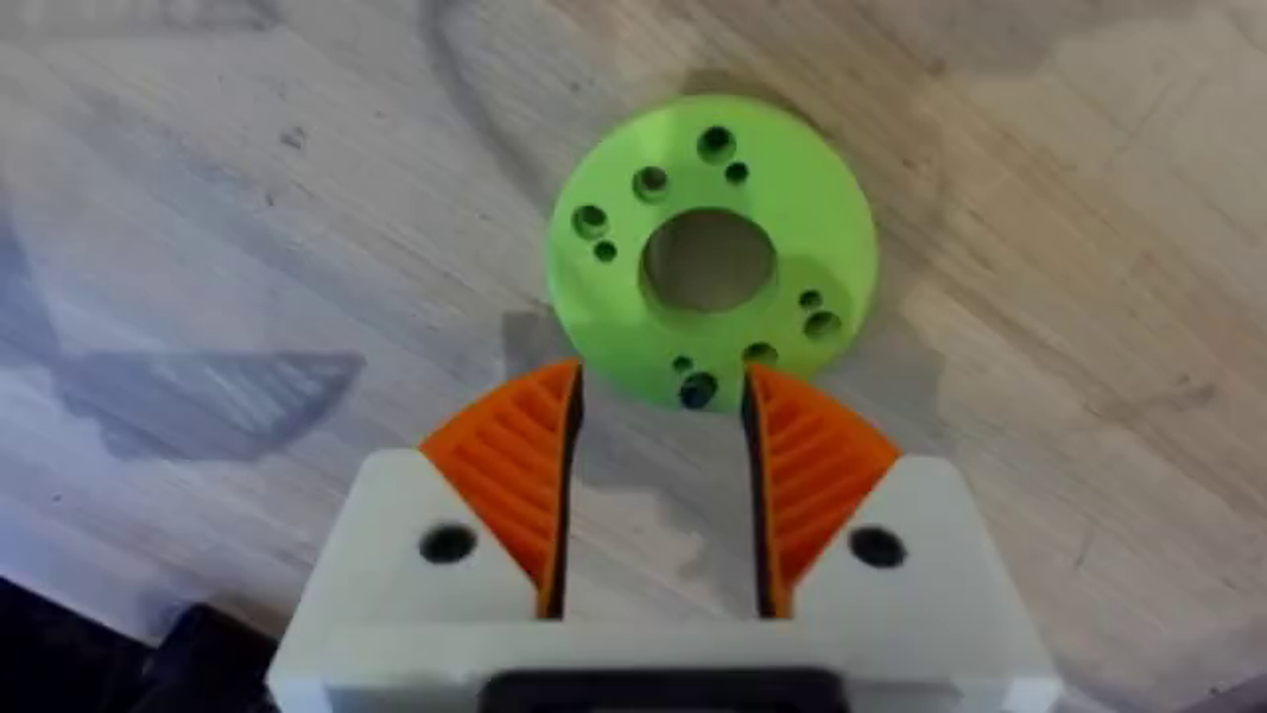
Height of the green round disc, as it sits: 2.1 centimetres
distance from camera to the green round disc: 18.6 centimetres
